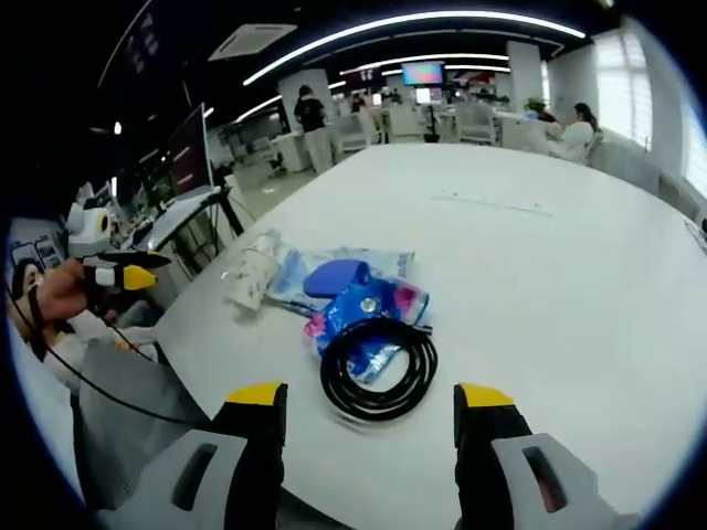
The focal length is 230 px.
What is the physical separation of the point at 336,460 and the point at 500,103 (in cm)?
575.7

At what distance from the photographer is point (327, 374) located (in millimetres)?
210

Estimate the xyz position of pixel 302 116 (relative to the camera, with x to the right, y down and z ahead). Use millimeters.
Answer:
(-886, -2241, 2658)

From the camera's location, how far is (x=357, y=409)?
0.19m

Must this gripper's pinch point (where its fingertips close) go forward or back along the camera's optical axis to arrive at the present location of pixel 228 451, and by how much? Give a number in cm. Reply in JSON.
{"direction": "back", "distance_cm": 8.0}

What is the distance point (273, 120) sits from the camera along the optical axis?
13.533 ft

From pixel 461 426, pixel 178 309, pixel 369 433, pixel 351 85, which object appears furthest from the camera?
pixel 351 85

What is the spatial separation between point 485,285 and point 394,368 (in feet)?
0.55

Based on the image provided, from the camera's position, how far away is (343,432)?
7.46 inches

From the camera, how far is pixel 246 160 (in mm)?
4199

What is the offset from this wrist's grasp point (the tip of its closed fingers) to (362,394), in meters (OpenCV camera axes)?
(-0.013, 0.058, 0.073)

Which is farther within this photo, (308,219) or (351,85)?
(351,85)

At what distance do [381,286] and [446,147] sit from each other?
86.5 centimetres

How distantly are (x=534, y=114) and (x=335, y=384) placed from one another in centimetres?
384.0

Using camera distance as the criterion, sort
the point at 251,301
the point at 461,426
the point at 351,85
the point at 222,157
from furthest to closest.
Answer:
the point at 222,157, the point at 351,85, the point at 251,301, the point at 461,426

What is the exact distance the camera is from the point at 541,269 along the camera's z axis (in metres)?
0.28

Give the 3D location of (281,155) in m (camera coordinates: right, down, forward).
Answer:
(-1.474, -2.113, 3.535)

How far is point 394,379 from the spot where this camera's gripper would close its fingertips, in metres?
0.11

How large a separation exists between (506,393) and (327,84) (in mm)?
5470

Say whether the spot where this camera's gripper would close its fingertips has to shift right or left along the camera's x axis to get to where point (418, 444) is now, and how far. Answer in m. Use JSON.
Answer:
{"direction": "right", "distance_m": 0.037}

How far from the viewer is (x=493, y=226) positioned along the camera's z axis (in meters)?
0.38

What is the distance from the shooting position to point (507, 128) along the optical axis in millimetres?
2062

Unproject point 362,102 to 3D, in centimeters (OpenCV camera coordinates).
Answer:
(-2.6, -227.4, 245.5)

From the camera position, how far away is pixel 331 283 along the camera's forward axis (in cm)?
33.2

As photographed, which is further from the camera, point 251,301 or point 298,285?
point 298,285

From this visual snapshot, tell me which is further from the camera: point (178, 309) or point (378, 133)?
point (378, 133)

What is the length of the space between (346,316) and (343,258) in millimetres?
116
